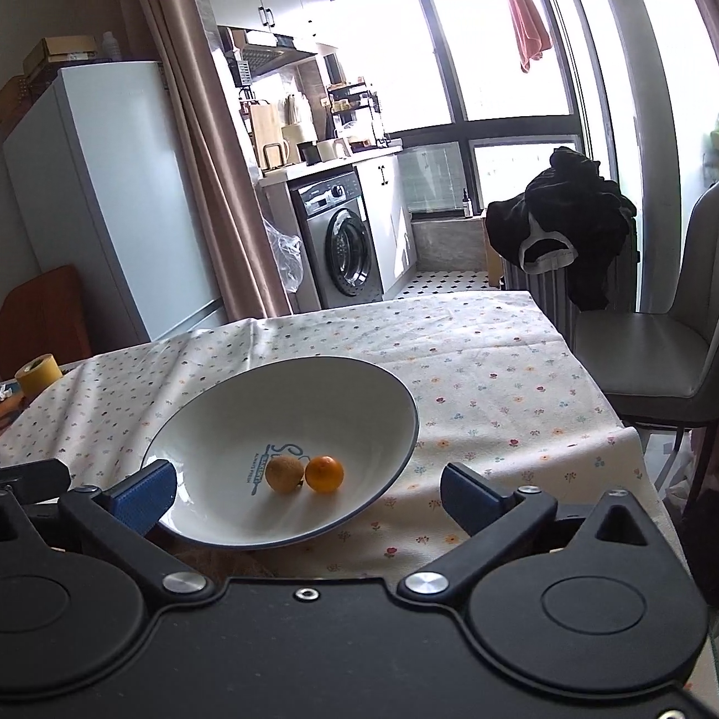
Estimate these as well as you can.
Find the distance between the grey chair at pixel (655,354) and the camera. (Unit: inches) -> 28.0
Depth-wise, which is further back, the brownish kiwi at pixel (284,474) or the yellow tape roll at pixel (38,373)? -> yellow tape roll
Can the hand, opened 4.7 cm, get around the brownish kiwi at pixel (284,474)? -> yes
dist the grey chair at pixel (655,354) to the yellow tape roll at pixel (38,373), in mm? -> 1267
